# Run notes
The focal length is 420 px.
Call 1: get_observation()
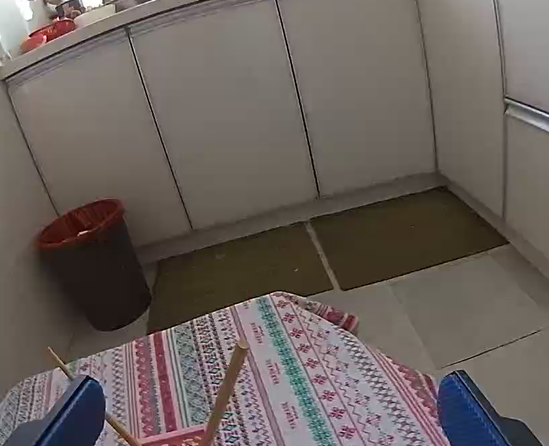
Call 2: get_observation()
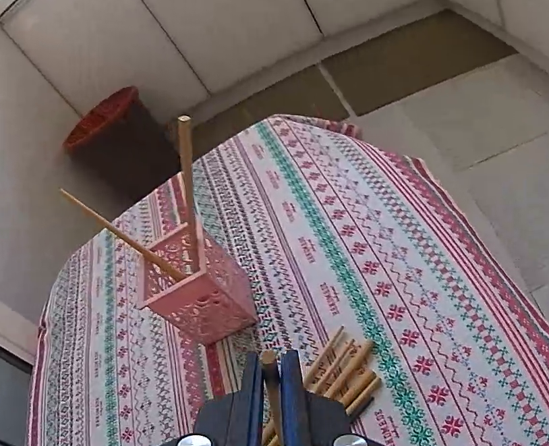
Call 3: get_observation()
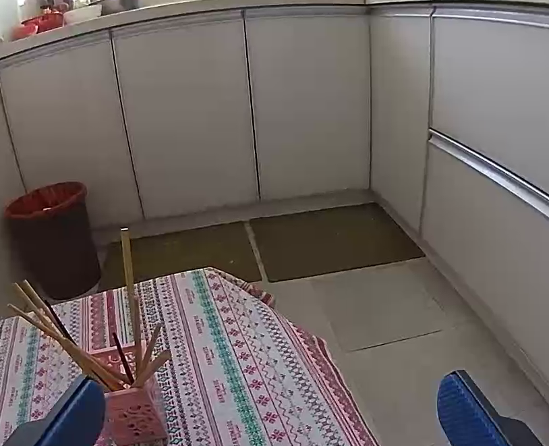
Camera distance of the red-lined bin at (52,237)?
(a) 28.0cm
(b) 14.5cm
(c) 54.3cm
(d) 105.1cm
(d) 105.1cm
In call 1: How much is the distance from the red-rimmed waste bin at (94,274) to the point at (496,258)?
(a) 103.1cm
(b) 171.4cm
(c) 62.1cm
(a) 103.1cm
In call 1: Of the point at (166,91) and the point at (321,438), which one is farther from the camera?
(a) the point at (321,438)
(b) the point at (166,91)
(b) the point at (166,91)
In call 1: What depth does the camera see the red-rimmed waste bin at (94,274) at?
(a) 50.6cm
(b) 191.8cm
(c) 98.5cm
(c) 98.5cm
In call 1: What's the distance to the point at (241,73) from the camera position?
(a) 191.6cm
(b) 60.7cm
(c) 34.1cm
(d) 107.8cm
(d) 107.8cm
